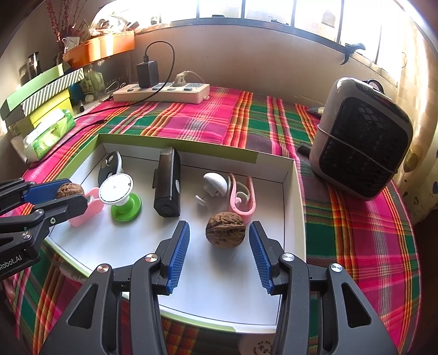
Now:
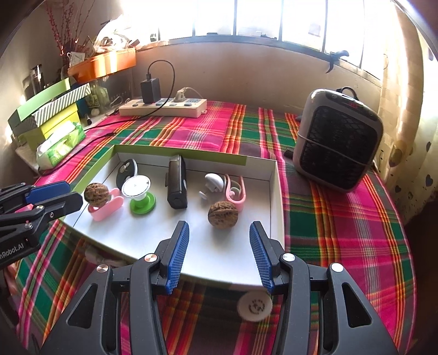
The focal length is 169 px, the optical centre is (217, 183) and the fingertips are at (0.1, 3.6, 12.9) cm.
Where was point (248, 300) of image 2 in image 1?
[253, 343]
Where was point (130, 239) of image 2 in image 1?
[110, 253]
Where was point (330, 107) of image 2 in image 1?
[361, 100]
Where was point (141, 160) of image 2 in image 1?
[129, 153]
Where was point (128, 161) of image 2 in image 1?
[112, 154]
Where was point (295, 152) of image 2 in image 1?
[313, 150]
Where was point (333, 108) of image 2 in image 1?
[364, 101]
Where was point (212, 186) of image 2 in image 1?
[212, 189]
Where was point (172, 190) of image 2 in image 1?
[160, 195]
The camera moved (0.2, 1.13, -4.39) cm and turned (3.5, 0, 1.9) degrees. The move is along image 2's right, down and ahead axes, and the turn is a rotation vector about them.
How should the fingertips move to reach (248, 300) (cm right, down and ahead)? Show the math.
Match in image 1: (253, 343)
Lens distortion: too large to triangulate
Depth ≈ 10.4 cm
Right of the camera ≈ 2.3 cm
Down from the camera ≈ 8.9 cm
From the fingertips = (right, down, depth) − fingertips = (2.3, 8.9, 10.4) − (0.1, 3.6, 12.9) = (2.2, 5.3, -2.5) cm
Between the fingers? no
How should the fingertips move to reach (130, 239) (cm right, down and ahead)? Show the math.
Match in image 1: (110, 253)
Lens distortion: too large to triangulate
Depth ≈ 15.4 cm
Right of the camera ≈ -9.2 cm
Down from the camera ≈ 6.0 cm
From the fingertips = (right, down, depth) − fingertips = (-9.2, 6.0, 15.4) − (0.1, 3.6, 12.9) = (-9.3, 2.4, 2.5) cm
Between the fingers? no
